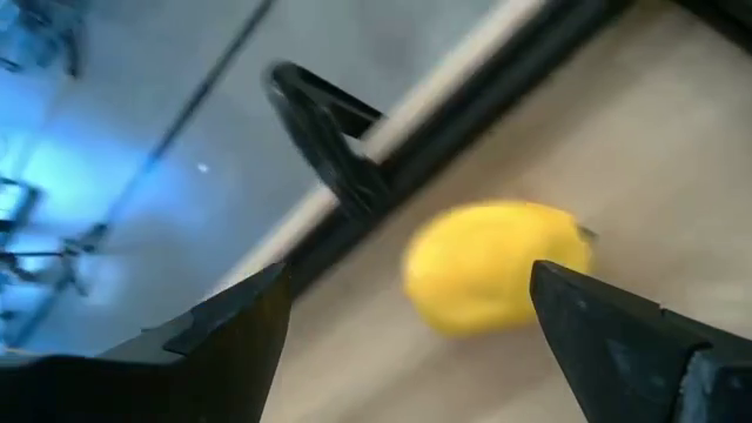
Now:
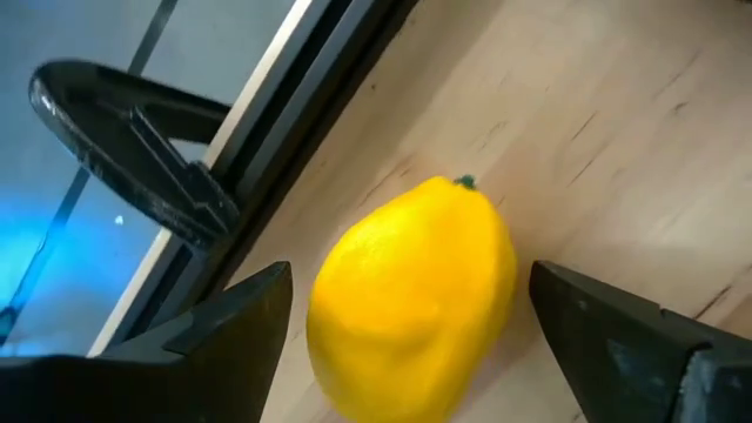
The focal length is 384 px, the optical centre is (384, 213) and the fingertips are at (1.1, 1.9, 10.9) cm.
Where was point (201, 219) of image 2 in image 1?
[363, 198]
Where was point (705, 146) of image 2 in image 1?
out of view
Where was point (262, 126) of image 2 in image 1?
[417, 141]
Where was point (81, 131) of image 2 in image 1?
[299, 120]
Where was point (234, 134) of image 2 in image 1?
[395, 142]
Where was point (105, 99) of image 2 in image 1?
[307, 96]
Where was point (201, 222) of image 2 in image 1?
[363, 201]
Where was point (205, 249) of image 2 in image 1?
[360, 221]
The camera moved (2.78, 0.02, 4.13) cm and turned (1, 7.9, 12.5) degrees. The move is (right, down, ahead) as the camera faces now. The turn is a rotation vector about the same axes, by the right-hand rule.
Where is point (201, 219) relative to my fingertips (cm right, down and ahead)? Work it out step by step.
Match in image 1: (363, 198)
Lens distortion: small
Without the rotation = (363, 198) rotated by (-1, -7.9, -12.5) degrees = (308, 215)
Shift in x = 308 - 201 = 107 px
Pixels from centre = 308 - 384 = -76 px
Depth = (focal length * move right - pixels from centre * move ahead) / shift = (384 * 2.78 - (-76) * 4.13) / 107 = (1067.52 - (-313.88)) / 107 = 1381.4 / 107 = 12.9 cm
Right of the camera = (x - centre x) * depth / focal length = (201 - 384) * 12.9 / 384 = -6.1 cm
Down from the camera = (y - centre y) * depth / focal length = (219 - 213) * 12.9 / 384 = 0.2 cm
From the fingertips = (right, down, depth) - fingertips = (-6.1, 0.2, 12.9) - (1.1, 1.9, 10.9) = (-7.2, -1.7, 2.0) cm
Between the fingers? no
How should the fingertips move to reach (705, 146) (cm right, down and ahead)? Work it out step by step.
Match in image 1: out of view, so can't triangulate
Depth by eye ~ 10.1 cm
Right of the camera ~ 8.6 cm
Down from the camera ~ -1.8 cm
From the fingertips = (right, down, depth) - fingertips = (8.6, -1.8, 10.1) - (1.1, 1.9, 10.9) = (7.5, -3.7, -0.8) cm
Between the fingers? no
